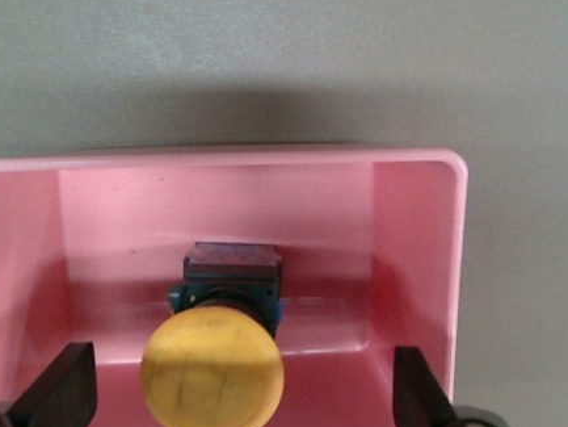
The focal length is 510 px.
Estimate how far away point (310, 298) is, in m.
0.219
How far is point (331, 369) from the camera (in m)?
0.215
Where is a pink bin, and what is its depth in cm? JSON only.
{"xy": [62, 250], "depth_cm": 20.0}
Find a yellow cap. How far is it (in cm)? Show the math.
Position in the image: (214, 376)
Edges: (142, 375), (284, 375)
Size in pixels = 284 - 142 = 142 px
True size: about 3.7 cm
Distance from the camera = focal length * true size / size in pixels = 510 * 3.7 / 142 = 13.3 cm
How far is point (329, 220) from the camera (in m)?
0.213
